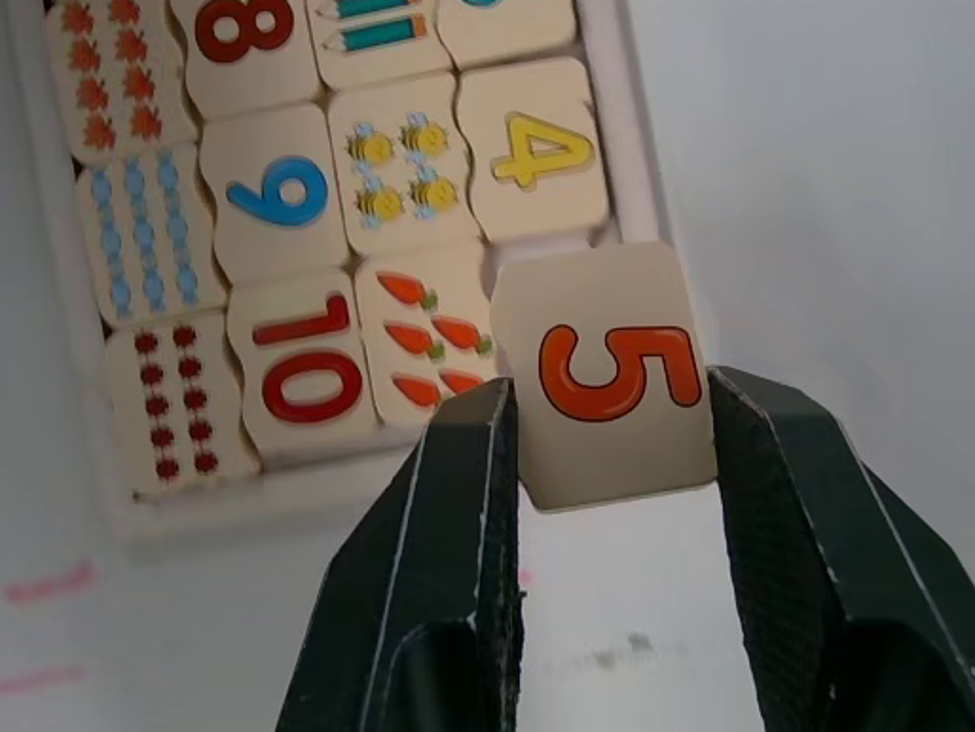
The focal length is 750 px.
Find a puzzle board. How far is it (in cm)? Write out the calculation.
Position in the image: (606, 128)
Edge pixels: (49, 224), (644, 125)
Size in pixels = √((644 − 49)² + (224 − 125)²) = 603 px
Actual size ≈ 12.9 cm
Depth = focal length × actual size ÷ size in pixels = 750 × 12.9 ÷ 603 = 16.0 cm
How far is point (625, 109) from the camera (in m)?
0.155
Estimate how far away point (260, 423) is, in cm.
15.6
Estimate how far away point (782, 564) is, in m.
0.072
